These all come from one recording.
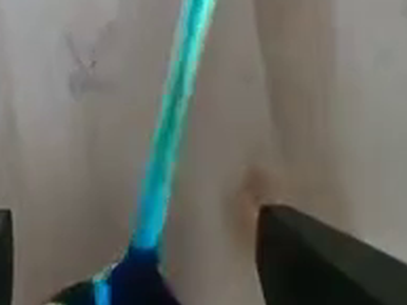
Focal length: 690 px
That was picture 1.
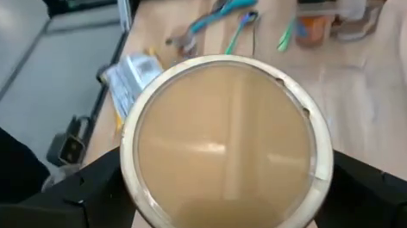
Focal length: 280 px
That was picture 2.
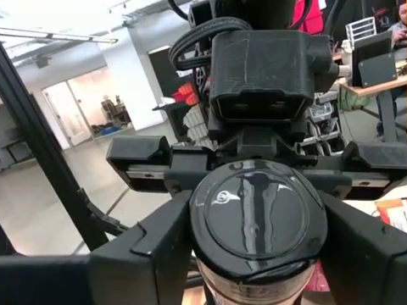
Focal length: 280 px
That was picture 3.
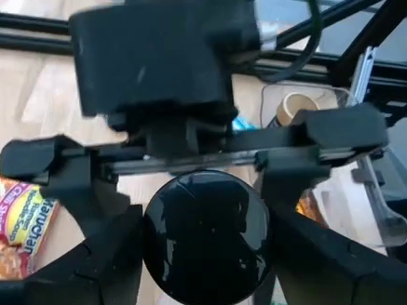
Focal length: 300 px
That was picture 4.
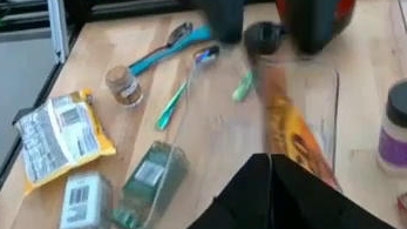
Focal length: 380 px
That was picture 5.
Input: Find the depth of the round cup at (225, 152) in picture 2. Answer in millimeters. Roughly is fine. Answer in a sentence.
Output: The round cup at (225, 152) in picture 2 appears at a camera distance of 81 millimetres.
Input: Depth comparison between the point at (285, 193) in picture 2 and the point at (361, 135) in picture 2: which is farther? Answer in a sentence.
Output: Of the point at (285, 193) in picture 2 and the point at (361, 135) in picture 2, the more distant from the viewpoint is the point at (361, 135) in picture 2.
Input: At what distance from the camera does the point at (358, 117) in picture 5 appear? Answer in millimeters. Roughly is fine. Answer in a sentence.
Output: The distance from the camera to the point at (358, 117) in picture 5 comes out to 467 millimetres.
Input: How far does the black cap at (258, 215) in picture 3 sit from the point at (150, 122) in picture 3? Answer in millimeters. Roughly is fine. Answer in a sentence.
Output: Taking depth into account, the point at (150, 122) in picture 3 and the black cap at (258, 215) in picture 3 are 5414 millimetres apart.
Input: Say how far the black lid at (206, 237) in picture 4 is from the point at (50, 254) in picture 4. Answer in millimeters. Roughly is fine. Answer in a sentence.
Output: Measured point to point, the black lid at (206, 237) in picture 4 and the point at (50, 254) in picture 4 are 360 millimetres apart.
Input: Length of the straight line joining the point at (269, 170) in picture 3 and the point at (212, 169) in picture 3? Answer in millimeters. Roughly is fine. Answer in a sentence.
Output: The straight-line distance between the point at (269, 170) in picture 3 and the point at (212, 169) in picture 3 is 79 millimetres.
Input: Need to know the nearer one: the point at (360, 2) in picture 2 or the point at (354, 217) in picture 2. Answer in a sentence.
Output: When the point at (360, 2) in picture 2 and the point at (354, 217) in picture 2 are compared by distance to the camera, the closer is the point at (354, 217) in picture 2.
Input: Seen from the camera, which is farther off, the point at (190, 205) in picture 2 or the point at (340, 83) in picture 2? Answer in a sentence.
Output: Measured from the camera, the farther of the point at (190, 205) in picture 2 and the point at (340, 83) in picture 2 is the point at (340, 83) in picture 2.
